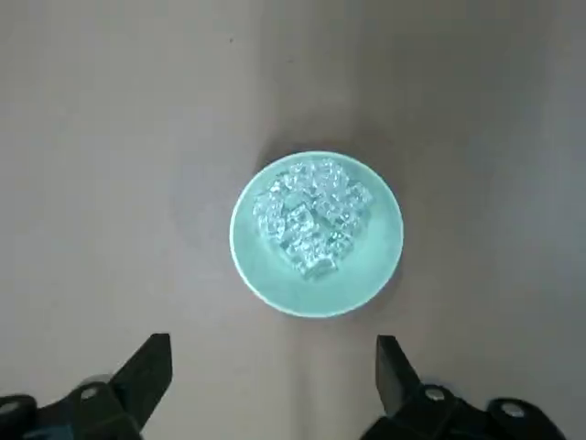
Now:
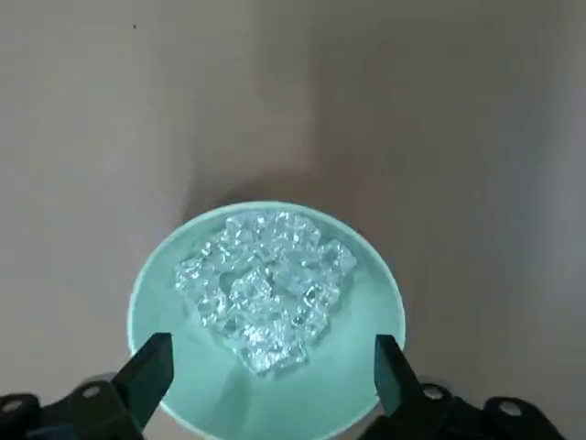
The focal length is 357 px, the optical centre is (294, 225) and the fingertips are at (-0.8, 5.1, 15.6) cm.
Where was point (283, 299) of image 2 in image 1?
[322, 224]
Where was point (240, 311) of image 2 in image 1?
[293, 232]
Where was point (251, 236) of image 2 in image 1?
[304, 178]
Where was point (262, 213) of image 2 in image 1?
[313, 161]
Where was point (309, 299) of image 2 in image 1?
[339, 224]
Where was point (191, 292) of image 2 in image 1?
[263, 217]
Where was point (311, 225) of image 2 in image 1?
[344, 171]
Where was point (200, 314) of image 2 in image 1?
[267, 233]
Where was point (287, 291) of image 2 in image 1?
[325, 218]
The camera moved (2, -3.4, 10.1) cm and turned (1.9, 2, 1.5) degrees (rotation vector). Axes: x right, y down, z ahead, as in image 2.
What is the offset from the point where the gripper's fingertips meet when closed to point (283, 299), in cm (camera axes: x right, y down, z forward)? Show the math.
Match in image 1: (322, 224)
Lens distortion: small
Corrected for the turn = (322, 224) rotated by (-1.9, -2, -1.5) degrees = (310, 235)
Disparity in y = 235 - 299 = -64 px
Pixels from centre = 235 - 225 = 10 px
Depth = (focal length * move down - pixels from centre * move ahead) / disparity = (357 * (-3.4) - 10 * 10.1) / (-64) = (-1213.8 - 101) / (-64) = -1314.8 / (-64) = 20.5 cm
Right of the camera = (x - centre x) * depth / focal length = (283 - 294) * 20.5 / 357 = -0.6 cm
Down from the camera = (y - centre y) * depth / focal length = (299 - 225) * 20.5 / 357 = 4.2 cm
From the fingertips = (right, down, depth) - fingertips = (-0.6, 4.2, 20.5) - (-0.8, 5.1, 15.6) = (0.2, -0.9, 4.9) cm
Between the fingers? no
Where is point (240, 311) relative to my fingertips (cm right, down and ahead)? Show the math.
Match in image 1: (293, 232)
Lens distortion: small
Corrected for the turn = (293, 232) rotated by (-1.9, -2, -1.5) degrees = (281, 244)
Disparity in y = 244 - 311 = -67 px
Pixels from centre = 244 - 225 = 19 px
Depth = (focal length * move down - pixels from centre * move ahead) / disparity = (357 * (-3.4) - 19 * 10.1) / (-67) = (-1213.8 - 191.9) / (-67) = -1405.7 / (-67) = 21.0 cm
Right of the camera = (x - centre x) * depth / focal length = (240 - 294) * 21.0 / 357 = -3.2 cm
Down from the camera = (y - centre y) * depth / focal length = (311 - 225) * 21.0 / 357 = 5.1 cm
From the fingertips = (right, down, depth) - fingertips = (-3.2, 5.1, 21.0) - (-0.8, 5.1, 15.6) = (-2.4, 0.0, 5.4) cm
Between the fingers? no
